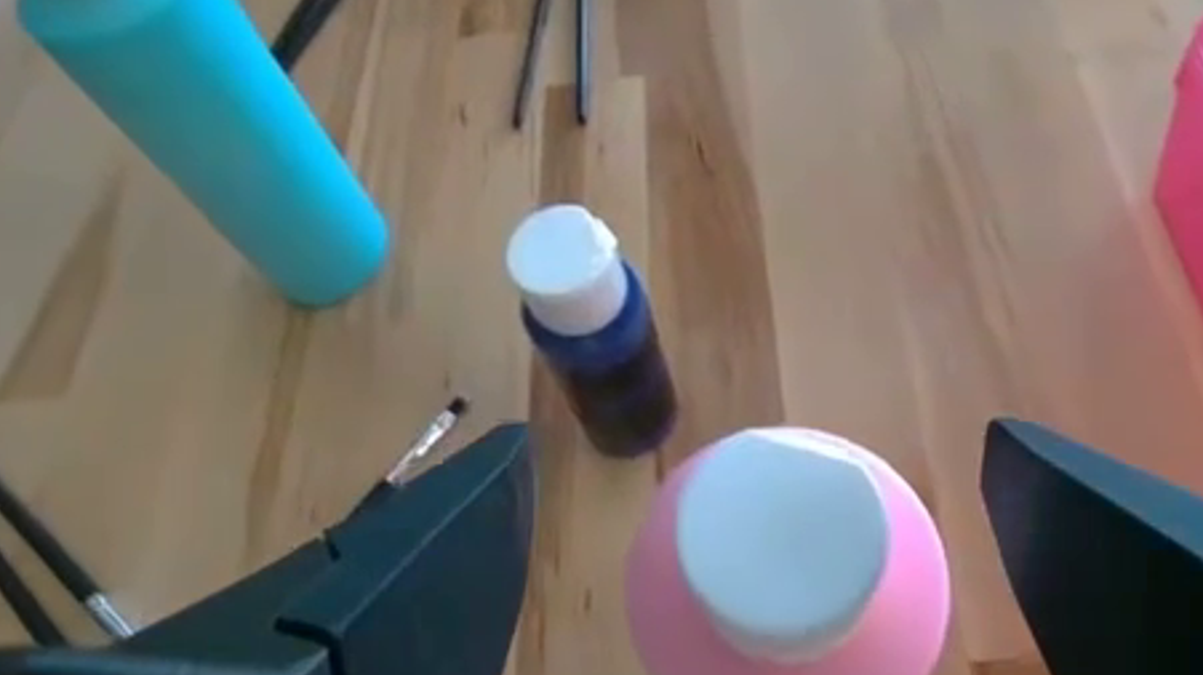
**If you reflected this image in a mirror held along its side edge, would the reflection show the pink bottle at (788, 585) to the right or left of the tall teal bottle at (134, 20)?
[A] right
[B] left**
B

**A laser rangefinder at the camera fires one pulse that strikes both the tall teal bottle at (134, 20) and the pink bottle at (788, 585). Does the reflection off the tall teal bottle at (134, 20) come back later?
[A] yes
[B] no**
A

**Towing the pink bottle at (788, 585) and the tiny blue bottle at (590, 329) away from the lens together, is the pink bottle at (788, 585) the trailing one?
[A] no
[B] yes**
B

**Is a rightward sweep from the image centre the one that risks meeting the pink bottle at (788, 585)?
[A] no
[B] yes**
B

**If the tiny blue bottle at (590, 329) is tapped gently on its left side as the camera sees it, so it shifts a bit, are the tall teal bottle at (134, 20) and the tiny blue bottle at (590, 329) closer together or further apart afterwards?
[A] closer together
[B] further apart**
B

